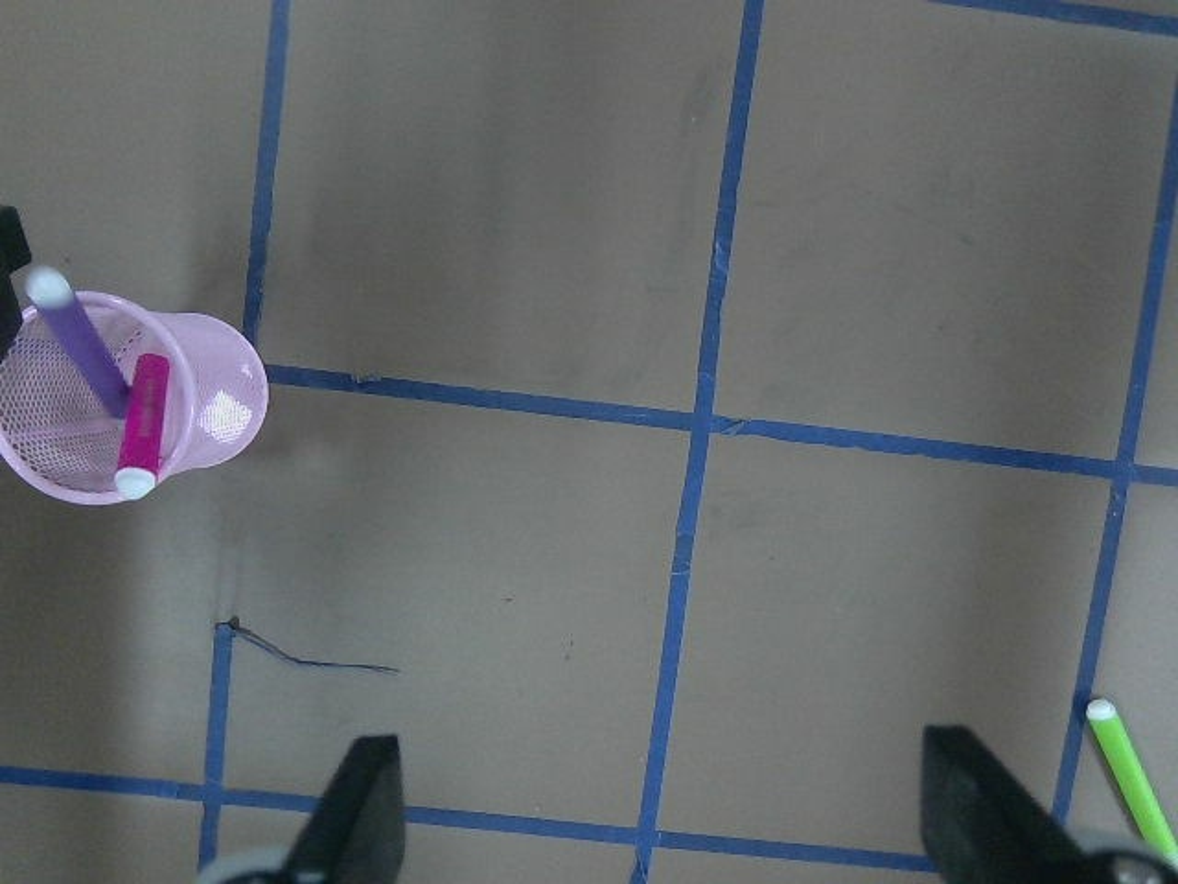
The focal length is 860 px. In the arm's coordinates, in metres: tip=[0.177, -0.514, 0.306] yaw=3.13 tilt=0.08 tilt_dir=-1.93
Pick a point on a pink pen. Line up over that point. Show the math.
Pink pen: at (137, 477)
Going straight down, the gripper lands at: (601, 528)
Gap right in the picture ≈ -0.194 m
Gap up in the picture ≈ 0.042 m
Picture right, in the arm's axes = (cos(yaw), sin(yaw)) = (cos(3.13), sin(3.13)) = (-1.000, 0.012)
Picture up, in the arm's axes = (-sin(yaw), cos(yaw)) = (-0.012, -1.000)
Move = gap right × picture right + gap up × picture up = -0.194 × (-1.000, 0.012) + 0.042 × (-0.012, -1.000) = (0.193, -0.044) m
New position = tip + move = (0.177, -0.514) + (0.193, -0.044) = (0.370, -0.558) m
Distance to move = √(0.193² + (-0.044)²) = 0.198 m
Already lined up (within 0.02 m)? 0.198 ≥ 0.02, so no
